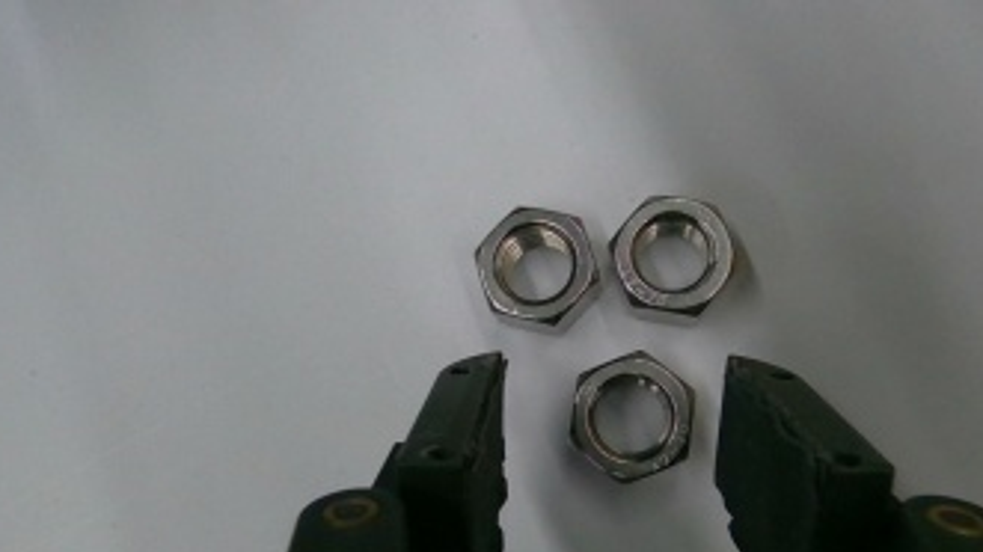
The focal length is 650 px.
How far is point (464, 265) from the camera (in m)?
0.13
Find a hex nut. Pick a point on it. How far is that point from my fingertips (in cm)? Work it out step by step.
Where the fingertips would meet: at (599, 393), depth ≈ 11.2 cm
Hex nut: at (681, 218), depth ≈ 12.1 cm
Ahead = object depth - fingertip depth = 12.1 - 11.2 = 0.9 cm
Right of the fingertips ≈ 1.6 cm
Down from the fingertips ≈ -3.2 cm
Straight-line distance = √(ahead² + right² + down²) = √(0.9² + 1.6² + (-3.2)²) = 3.7 cm
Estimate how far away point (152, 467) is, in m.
0.13
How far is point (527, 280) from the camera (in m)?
0.13
